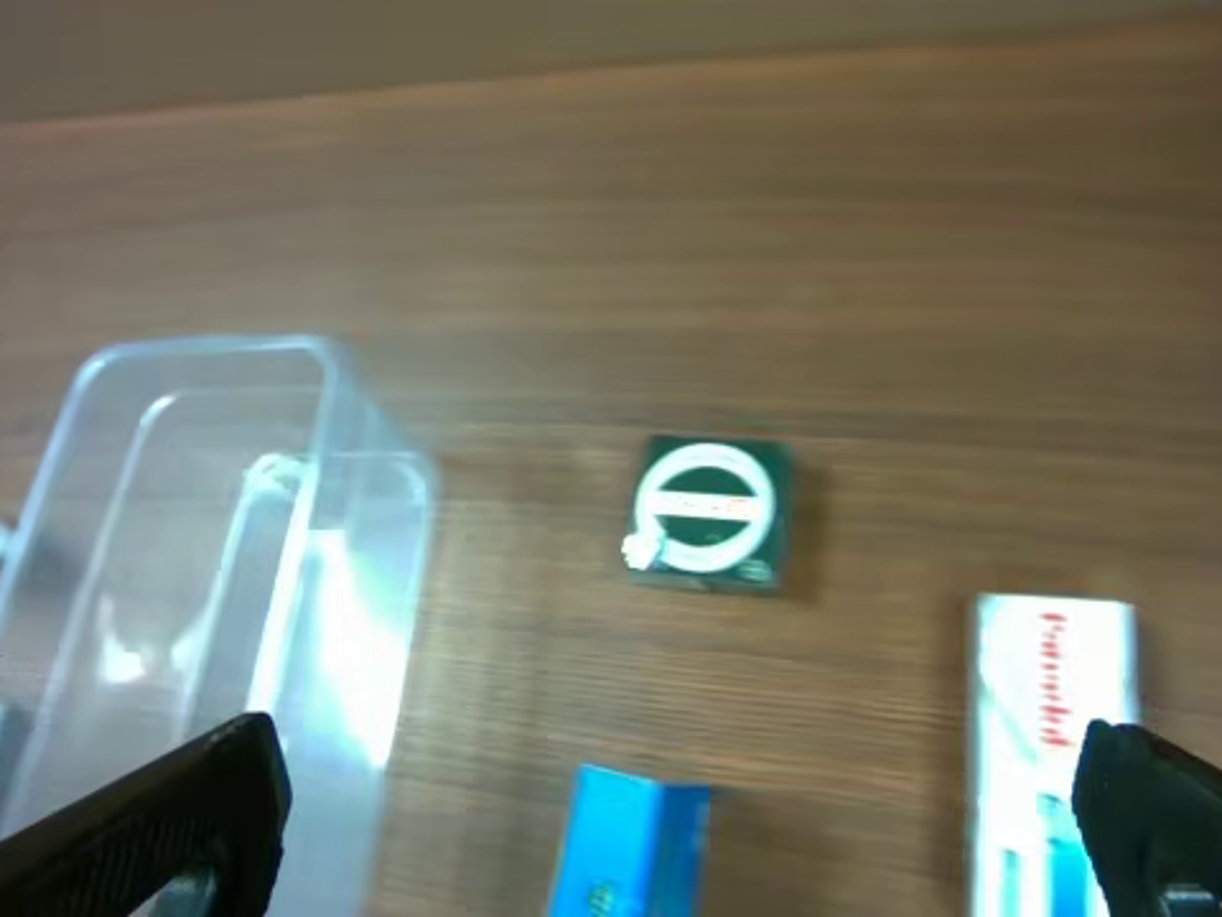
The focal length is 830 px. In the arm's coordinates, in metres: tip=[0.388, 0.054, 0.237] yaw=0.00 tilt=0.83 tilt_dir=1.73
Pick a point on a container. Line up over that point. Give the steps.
Container: at (210, 589)
Spot straight below the gripper: (817, 784)
Offset right in the picture: about -0.296 m
Offset up in the picture: about 0.089 m
Picture right, in the arm's axes = (cos(yaw), sin(yaw)) = (cos(0.00), sin(0.00)) = (1.000, 0.000)
Picture up, in the arm's axes = (-sin(yaw), cos(yaw)) = (0.000, 1.000)
Move = offset right * picture right + offset up * picture up = -0.296 * (1.000, 0.000) + 0.089 * (0.000, 1.000) = (-0.296, 0.089) m
Goal = tip + move = (0.388, 0.054) + (-0.296, 0.089) = (0.092, 0.143) m
Length of the move = sqrt((-0.296)^2 + 0.089^2) = 0.309 m
Already lined up (within 0.02 m)? 0.309 >= 0.02, so no
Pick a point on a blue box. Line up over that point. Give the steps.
Blue box: at (635, 836)
Spot straight below the gripper: (817, 784)
Offset right in the picture: about -0.052 m
Offset up in the picture: about -0.016 m
Picture right, in the arm's axes = (cos(yaw), sin(yaw)) = (cos(0.00), sin(0.00)) = (1.000, 0.000)
Picture up, in the arm's axes = (-sin(yaw), cos(yaw)) = (0.000, 1.000)
Move = offset right * picture right + offset up * picture up = -0.052 * (1.000, 0.000) + (-0.016) * (0.000, 1.000) = (-0.052, -0.016) m
Goal = tip + move = (0.388, 0.054) + (-0.052, -0.016) = (0.336, 0.038) m
Length of the move = sqrt((-0.052)^2 + (-0.016)^2) = 0.054 m
Already lined up (within 0.02 m)? 0.054 >= 0.02, so no
